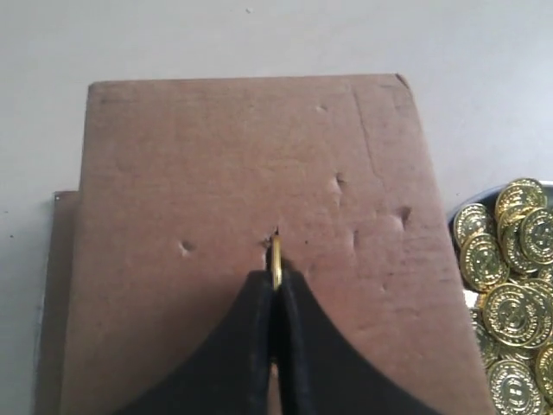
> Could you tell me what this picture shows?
A dark gripper reaches over a worn piece of brown cardboard on a pale surface, with a container of gold-coloured coins partly visible to the right.
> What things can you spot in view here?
Brown cardboard, gold-coloured coins, a round container, a dark gripper and a pale surface.
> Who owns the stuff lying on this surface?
Can't tell from the photo.
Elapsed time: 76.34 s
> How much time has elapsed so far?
76.34 s
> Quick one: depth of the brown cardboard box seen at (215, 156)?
roughly 16.1 centimeters
